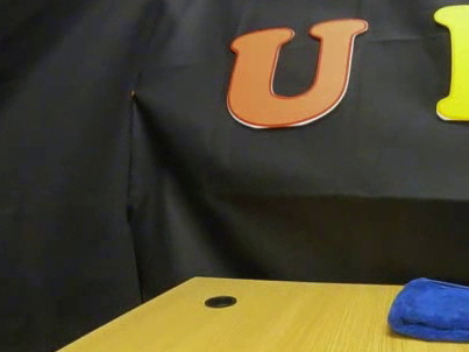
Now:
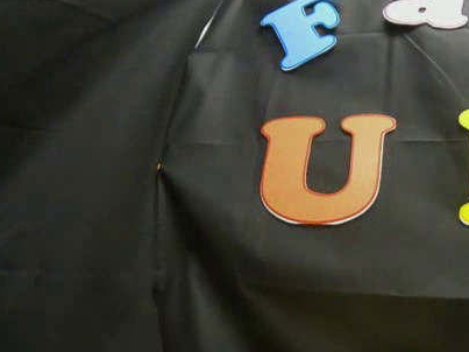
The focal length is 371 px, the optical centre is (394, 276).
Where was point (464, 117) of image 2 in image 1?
[441, 13]
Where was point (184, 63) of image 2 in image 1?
[159, 1]
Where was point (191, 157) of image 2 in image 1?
[162, 80]
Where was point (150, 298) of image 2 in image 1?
[126, 221]
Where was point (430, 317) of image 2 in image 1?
[403, 224]
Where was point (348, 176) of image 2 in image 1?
[316, 77]
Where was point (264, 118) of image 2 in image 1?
[234, 35]
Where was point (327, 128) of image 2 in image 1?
[296, 36]
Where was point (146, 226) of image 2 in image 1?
[121, 151]
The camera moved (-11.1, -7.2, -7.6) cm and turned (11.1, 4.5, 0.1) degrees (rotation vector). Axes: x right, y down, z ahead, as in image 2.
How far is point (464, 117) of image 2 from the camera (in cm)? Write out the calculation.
Same point in image 1: (441, 13)
Lens distortion: too large to triangulate
Depth by eye ≈ 73.2 cm
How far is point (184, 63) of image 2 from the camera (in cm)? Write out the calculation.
Same point in image 1: (159, 1)
Lens distortion: too large to triangulate
Depth by eye ≈ 75.9 cm
